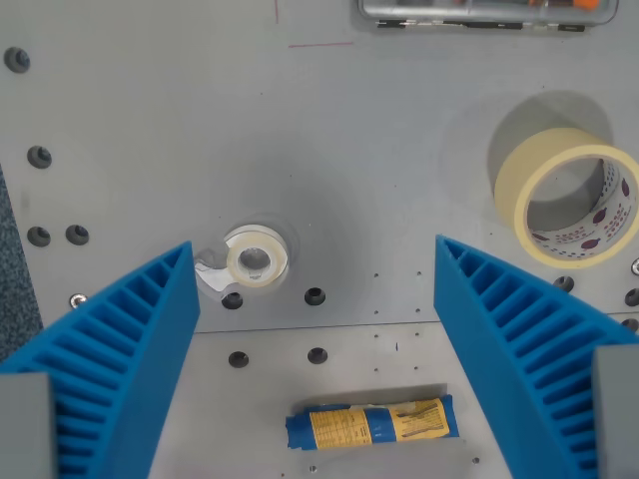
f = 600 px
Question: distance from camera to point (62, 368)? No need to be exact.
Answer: Point (62, 368) sits about 0.12 metres away.

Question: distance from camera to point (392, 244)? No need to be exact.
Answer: Point (392, 244) sits about 0.49 metres away.

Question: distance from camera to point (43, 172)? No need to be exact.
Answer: Point (43, 172) sits about 0.45 metres away.

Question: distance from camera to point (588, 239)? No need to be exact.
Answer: Point (588, 239) sits about 0.44 metres away.

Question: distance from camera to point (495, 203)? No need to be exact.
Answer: Point (495, 203) sits about 0.46 metres away.

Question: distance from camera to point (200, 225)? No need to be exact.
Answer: Point (200, 225) sits about 0.48 metres away.

